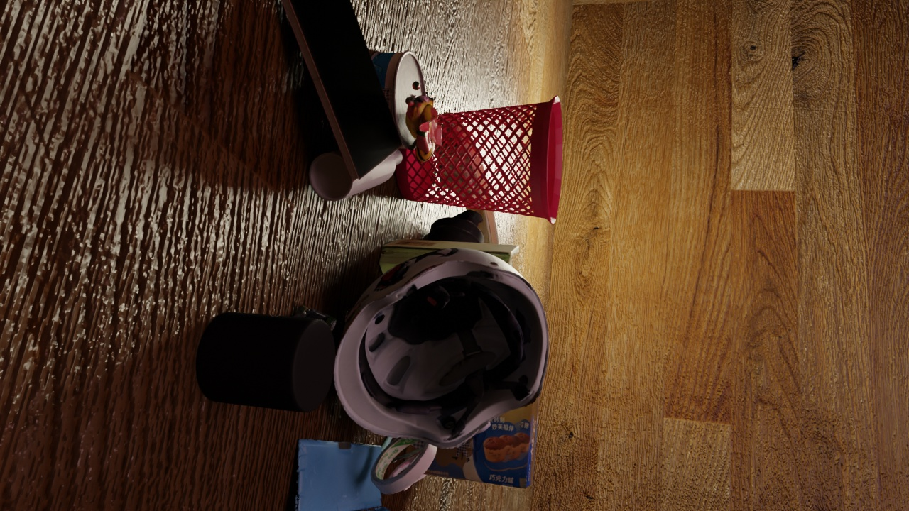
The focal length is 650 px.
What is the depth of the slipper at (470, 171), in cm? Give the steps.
Edge pixels: (442, 114), (495, 243)
Physical size parallel to the image plane ~ 24.5 cm
Size in pixels = sqrt((495 - 442)**2 + (243 - 114)**2) = 139 px
Distance from the camera = focal length * physical size / size in pixels = 650 * 24.5 / 139 = 114.6 cm
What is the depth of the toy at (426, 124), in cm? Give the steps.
Edge pixels: (412, 95), (430, 158)
Physical size parallel to the image plane ~ 8.7 cm
Size in pixels = sqrt((430 - 412)**2 + (158 - 95)**2) = 66 px
Distance from the camera = focal length * physical size / size in pixels = 650 * 8.7 / 66 = 85.7 cm
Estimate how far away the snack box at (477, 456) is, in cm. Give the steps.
Edge pixels: (426, 471), (532, 470)
Physical size parallel to the image plane ~ 17.2 cm
Size in pixels = sqrt((532 - 426)**2 + (471 - 470)**2) = 106 px
Distance from the camera = focal length * physical size / size in pixels = 650 * 17.2 / 106 = 105.5 cm
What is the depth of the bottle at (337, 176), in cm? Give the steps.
Edge pixels: (308, 172), (395, 170)
Physical size parallel to the image plane ~ 10.4 cm
Size in pixels = sqrt((395 - 308)**2 + (172 - 170)**2) = 87 px
Distance from the camera = focal length * physical size / size in pixels = 650 * 10.4 / 87 = 77.7 cm
